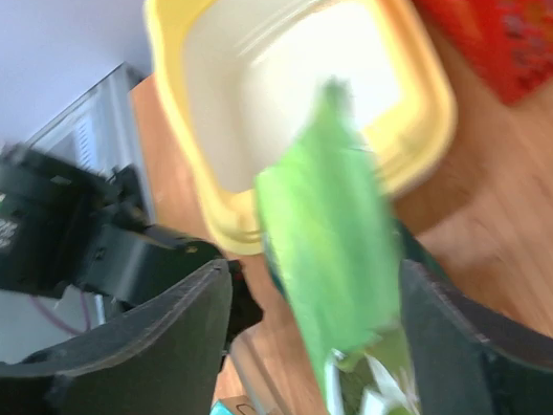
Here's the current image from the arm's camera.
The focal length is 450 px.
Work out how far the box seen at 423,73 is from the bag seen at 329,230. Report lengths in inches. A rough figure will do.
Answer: 9 inches
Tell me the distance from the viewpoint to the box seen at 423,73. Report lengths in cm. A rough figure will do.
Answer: Roughly 39 centimeters.
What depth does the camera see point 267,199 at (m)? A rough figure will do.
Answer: It's about 0.28 meters away.
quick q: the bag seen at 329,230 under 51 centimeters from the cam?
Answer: yes
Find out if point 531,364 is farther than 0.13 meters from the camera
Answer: no
